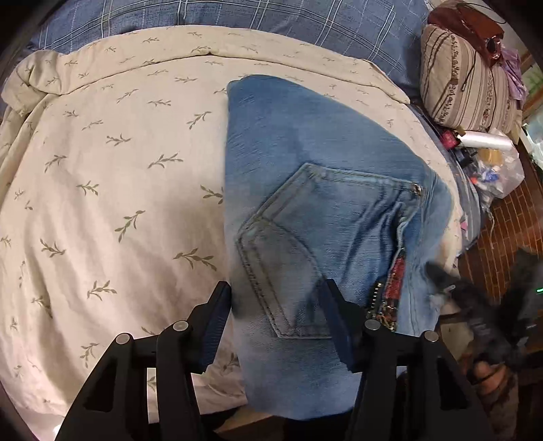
farther from camera: point (298, 365) than point (111, 117)? no
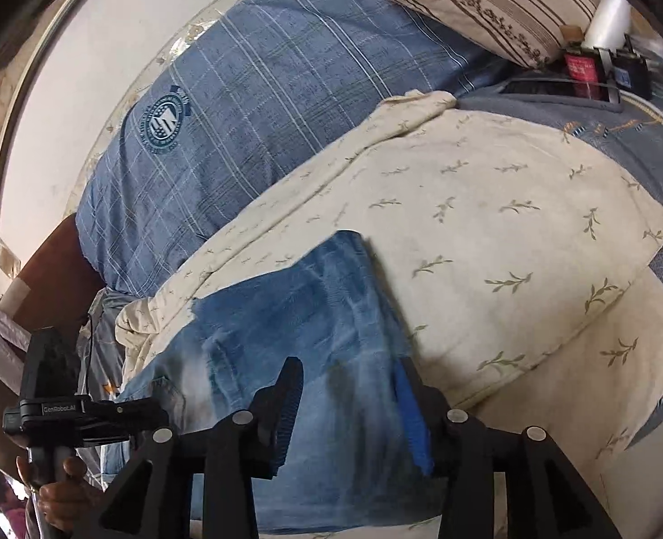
farther from camera: point (147, 473) than point (162, 239)? no
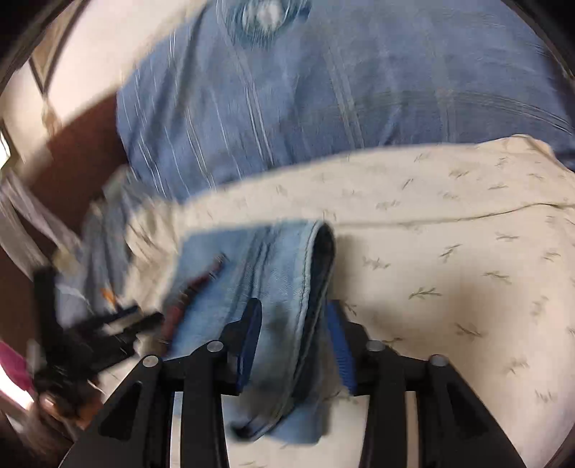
farther from camera: point (338, 124) than point (415, 347)? yes
